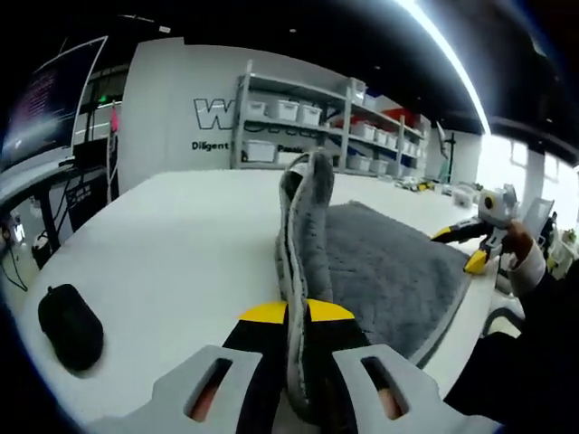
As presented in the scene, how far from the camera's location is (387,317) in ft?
0.44

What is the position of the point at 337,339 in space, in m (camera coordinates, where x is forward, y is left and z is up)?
(0.071, -0.020, -0.054)

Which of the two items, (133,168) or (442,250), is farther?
(133,168)

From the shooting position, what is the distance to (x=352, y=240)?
262 millimetres

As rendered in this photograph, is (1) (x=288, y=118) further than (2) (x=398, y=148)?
No

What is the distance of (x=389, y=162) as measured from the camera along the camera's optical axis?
13.056ft

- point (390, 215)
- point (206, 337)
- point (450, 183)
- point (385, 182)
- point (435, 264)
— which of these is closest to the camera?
point (206, 337)

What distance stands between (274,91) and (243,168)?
4.406 ft

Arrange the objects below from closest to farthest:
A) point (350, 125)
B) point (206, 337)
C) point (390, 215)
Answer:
point (206, 337)
point (390, 215)
point (350, 125)

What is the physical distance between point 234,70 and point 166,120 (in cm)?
121.9

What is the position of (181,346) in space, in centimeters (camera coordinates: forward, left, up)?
(9.0, 7.5, -8.7)

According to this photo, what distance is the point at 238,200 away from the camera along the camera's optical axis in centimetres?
44.4

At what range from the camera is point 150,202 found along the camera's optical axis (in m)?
0.37

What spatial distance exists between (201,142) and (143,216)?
2.47 meters

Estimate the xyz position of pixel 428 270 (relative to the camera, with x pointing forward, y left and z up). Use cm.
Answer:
(19.6, -17.4, -6.9)

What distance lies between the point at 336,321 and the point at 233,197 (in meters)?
0.42

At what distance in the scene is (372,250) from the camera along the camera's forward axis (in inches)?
9.51

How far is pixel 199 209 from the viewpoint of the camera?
354mm

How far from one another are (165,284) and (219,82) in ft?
9.60

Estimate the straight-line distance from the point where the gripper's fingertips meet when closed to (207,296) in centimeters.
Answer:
7.6

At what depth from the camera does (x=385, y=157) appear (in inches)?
157.93

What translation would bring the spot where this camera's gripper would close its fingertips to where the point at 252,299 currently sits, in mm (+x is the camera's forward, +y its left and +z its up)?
(25, 32, -20)

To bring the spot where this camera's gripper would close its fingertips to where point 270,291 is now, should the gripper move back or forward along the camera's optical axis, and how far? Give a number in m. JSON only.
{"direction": "forward", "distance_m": 0.038}

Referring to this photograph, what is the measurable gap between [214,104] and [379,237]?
278.5 cm

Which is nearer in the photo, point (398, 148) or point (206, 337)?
point (206, 337)

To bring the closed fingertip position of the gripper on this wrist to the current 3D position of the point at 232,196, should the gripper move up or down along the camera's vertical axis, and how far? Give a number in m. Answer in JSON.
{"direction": "up", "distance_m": 0.103}

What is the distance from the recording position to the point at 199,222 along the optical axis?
0.953 feet
